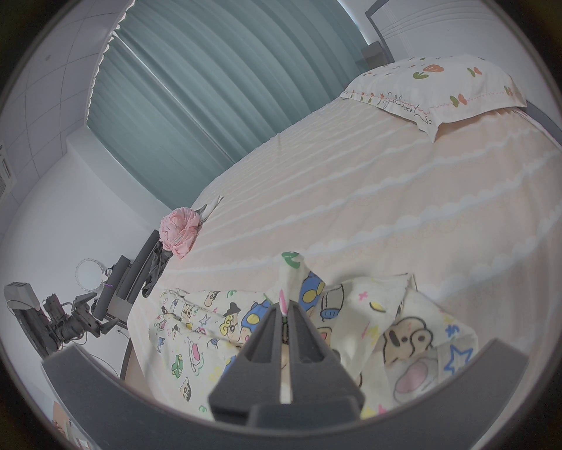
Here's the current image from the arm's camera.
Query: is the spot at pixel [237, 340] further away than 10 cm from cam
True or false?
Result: true
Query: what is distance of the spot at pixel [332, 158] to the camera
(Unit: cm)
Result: 31.7 cm
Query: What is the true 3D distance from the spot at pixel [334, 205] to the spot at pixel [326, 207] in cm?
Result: 1.3 cm
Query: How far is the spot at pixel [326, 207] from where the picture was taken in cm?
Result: 23.4 cm
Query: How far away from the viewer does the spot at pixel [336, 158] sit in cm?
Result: 30.9 cm
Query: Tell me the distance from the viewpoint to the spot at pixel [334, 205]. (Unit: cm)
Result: 22.6 cm
